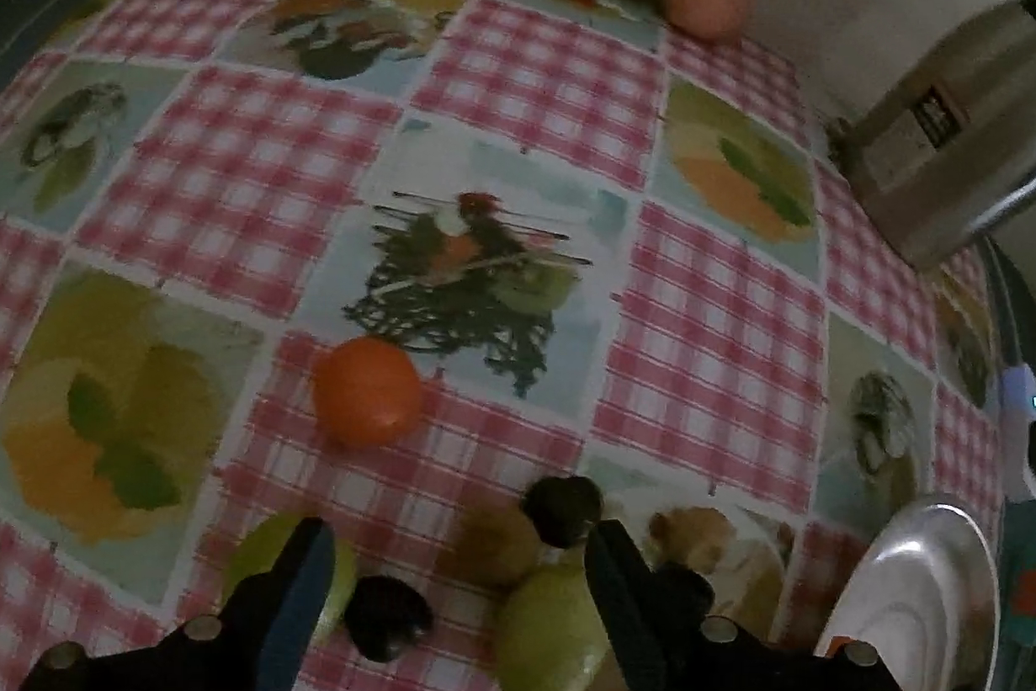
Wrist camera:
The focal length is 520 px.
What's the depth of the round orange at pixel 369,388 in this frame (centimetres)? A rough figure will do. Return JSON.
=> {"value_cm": 16}
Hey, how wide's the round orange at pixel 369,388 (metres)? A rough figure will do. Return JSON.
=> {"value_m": 0.04}
